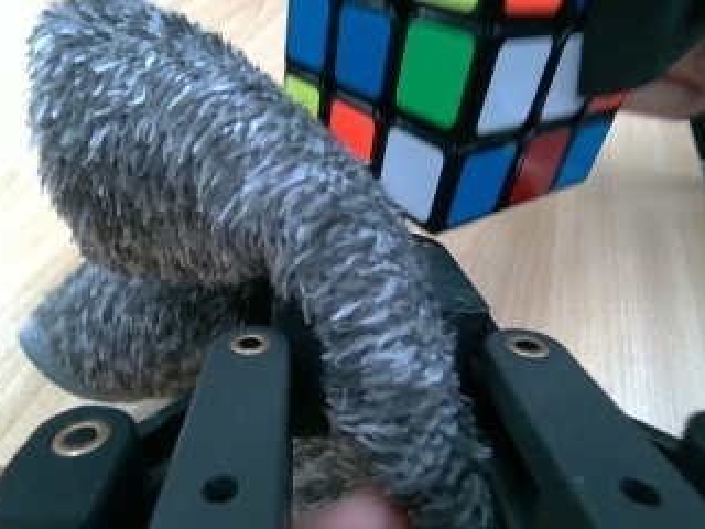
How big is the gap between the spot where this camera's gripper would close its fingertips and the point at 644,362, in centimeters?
15.0

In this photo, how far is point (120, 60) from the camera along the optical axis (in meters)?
0.082

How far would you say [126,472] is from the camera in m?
0.058

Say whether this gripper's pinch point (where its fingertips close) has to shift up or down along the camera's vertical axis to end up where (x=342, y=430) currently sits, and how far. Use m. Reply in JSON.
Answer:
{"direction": "down", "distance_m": 0.025}

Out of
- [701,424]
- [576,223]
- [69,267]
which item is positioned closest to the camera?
[701,424]

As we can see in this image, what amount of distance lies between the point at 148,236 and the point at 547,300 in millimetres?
178

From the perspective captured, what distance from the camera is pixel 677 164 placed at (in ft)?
1.008

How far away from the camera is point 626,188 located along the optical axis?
283 millimetres

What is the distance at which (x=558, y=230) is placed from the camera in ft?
0.823

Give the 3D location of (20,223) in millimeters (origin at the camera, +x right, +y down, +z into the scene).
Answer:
(-155, -19, 210)

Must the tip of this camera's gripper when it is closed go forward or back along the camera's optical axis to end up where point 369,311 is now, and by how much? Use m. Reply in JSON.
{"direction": "back", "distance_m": 0.036}

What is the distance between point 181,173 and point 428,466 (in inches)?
2.48

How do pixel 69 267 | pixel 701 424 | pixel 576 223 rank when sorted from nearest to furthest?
pixel 701 424 → pixel 69 267 → pixel 576 223

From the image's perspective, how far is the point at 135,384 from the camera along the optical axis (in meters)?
0.111

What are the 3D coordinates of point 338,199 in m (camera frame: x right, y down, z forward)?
(-0.002, -0.011, 0.078)

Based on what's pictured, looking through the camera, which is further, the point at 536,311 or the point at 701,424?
the point at 536,311

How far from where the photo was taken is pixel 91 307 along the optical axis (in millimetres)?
104

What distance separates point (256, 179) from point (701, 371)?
20.3cm

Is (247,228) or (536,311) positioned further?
(536,311)

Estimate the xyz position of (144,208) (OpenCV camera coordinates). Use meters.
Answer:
(-0.040, -0.011, 0.088)

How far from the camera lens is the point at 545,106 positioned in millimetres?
93

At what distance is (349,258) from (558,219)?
21.1 cm

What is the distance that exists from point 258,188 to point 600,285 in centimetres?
19.7

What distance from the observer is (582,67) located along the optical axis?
0.092 meters

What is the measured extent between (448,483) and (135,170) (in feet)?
0.243

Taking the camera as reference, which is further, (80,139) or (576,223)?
(576,223)

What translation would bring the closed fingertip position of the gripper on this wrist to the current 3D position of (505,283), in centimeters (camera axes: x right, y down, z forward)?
(6.8, 0.6, 10.9)
